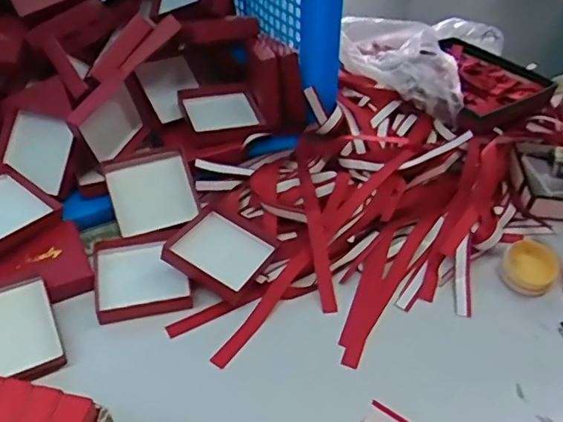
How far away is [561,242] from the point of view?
63.9 cm

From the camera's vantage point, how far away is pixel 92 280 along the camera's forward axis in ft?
1.820

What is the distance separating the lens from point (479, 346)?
0.630 meters

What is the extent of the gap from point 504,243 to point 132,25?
1.627 ft

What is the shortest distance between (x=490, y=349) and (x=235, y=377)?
301mm

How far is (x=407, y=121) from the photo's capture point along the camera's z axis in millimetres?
781

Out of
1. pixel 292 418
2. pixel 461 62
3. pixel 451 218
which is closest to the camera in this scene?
pixel 292 418

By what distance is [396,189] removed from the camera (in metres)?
0.662

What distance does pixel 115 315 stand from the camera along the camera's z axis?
1.751 feet

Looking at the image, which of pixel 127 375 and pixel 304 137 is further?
pixel 304 137

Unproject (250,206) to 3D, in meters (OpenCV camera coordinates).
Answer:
(-0.036, -0.005, 0.629)

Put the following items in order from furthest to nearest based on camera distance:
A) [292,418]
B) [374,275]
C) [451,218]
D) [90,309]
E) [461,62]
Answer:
[461,62], [451,218], [374,275], [90,309], [292,418]

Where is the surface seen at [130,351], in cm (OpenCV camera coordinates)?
(-14.0, 13.0, 51.4)

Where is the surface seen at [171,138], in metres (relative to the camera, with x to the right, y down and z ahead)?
(-0.138, -0.091, 0.695)

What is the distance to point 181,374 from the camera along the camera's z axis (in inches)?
19.88

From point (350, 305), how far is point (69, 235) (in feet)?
1.012

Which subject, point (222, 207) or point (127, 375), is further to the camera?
point (222, 207)

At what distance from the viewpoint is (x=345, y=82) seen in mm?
743

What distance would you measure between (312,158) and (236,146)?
95 mm

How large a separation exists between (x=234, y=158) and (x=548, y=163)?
0.384m

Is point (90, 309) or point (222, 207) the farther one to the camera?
point (222, 207)

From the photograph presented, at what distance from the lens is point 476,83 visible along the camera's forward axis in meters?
0.809

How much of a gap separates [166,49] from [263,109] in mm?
163
